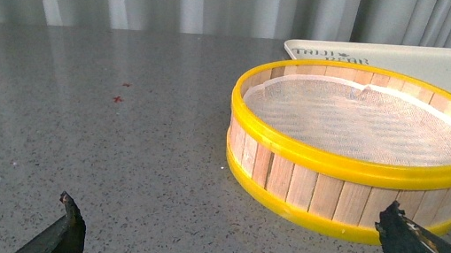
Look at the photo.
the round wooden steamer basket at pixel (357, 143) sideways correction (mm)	right by 141
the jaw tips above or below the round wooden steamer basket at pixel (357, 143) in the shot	below
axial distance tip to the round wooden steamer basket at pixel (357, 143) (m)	0.208
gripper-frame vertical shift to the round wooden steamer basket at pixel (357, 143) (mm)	down by 91
